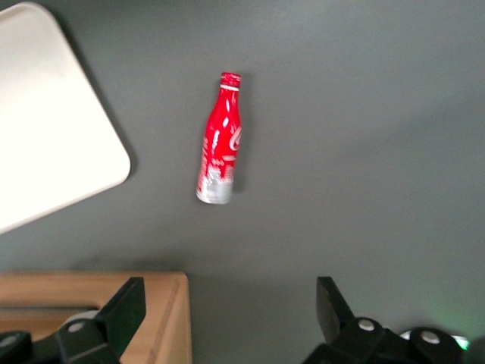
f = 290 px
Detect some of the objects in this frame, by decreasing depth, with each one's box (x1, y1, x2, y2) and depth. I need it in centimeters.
- white plastic tray: [0, 3, 130, 234]; 44.4 cm
- red coca-cola bottle: [196, 73, 241, 204]; 41.5 cm
- wooden box: [0, 271, 192, 364]; 39.6 cm

